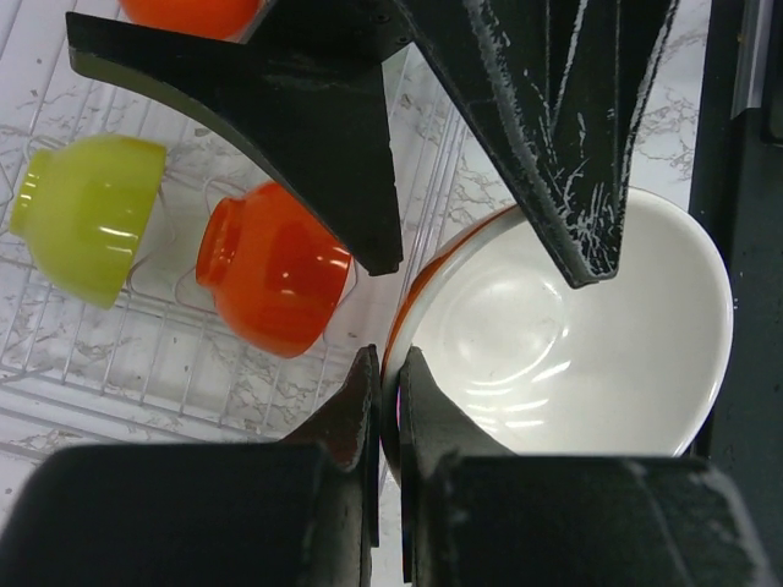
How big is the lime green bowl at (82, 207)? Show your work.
Physical span ≈ 9.3 cm
Edges: (55, 284), (109, 134)
Apparent span = √((109 − 55)² + (284 − 134)²) = 159 px
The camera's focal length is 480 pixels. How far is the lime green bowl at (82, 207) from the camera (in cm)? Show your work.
Depth = focal length × physical span / apparent span = 480 × 9.3 / 159 = 28.1 cm
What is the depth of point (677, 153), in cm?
36.9
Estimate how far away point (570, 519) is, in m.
0.03
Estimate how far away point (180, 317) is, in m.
0.36
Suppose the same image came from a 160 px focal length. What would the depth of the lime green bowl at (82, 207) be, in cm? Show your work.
Depth = focal length × physical span / apparent span = 160 × 9.3 / 159 = 9.4 cm
